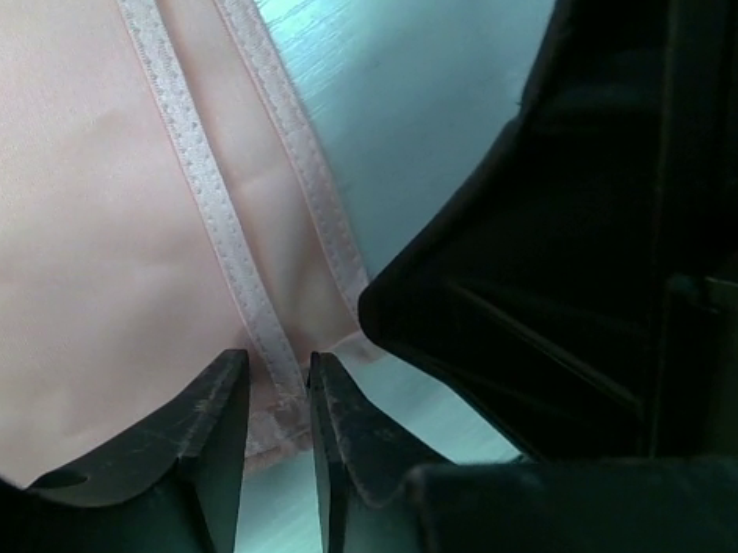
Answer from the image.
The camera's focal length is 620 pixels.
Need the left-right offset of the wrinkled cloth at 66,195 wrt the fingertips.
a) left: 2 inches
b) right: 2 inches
a
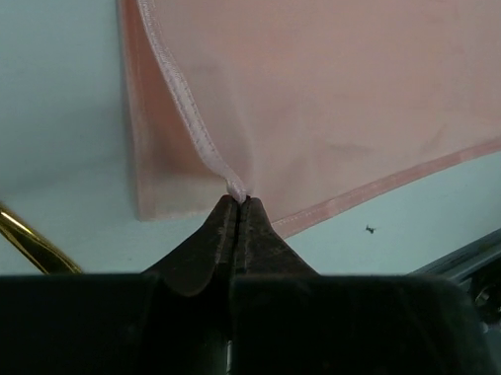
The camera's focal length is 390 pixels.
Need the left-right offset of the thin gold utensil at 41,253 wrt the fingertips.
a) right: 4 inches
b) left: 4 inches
b
